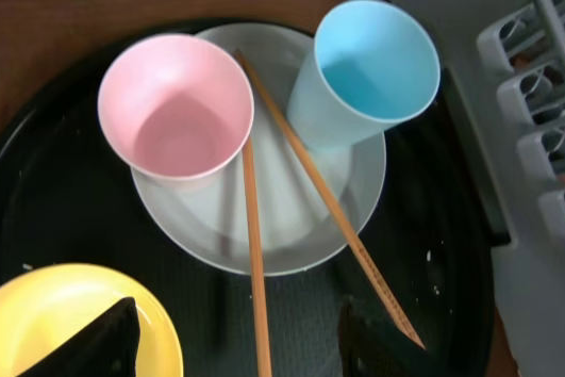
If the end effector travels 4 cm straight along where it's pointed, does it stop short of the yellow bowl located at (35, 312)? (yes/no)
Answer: Yes
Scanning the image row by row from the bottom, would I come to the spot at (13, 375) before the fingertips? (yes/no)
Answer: Yes.
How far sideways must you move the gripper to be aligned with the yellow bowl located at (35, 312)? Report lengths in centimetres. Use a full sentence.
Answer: Lining my fingers up with the yellow bowl located at (35, 312) takes a sideways move of 12.2 cm left.
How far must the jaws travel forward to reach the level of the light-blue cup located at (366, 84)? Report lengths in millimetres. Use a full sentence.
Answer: The forward offset of the light-blue cup located at (366, 84) from the gripper's fingertips along the gripper's axis is 174 mm.
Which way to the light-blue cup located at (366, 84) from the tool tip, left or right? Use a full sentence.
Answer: With respect to the fingers, the light-blue cup located at (366, 84) is located on the right.
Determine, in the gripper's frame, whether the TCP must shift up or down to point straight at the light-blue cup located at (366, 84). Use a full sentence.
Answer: For pointing at the light-blue cup located at (366, 84), the required vertical shift in the gripper's own frame is up.
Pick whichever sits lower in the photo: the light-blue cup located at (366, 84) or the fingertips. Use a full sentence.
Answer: The fingertips are lower in the photo.
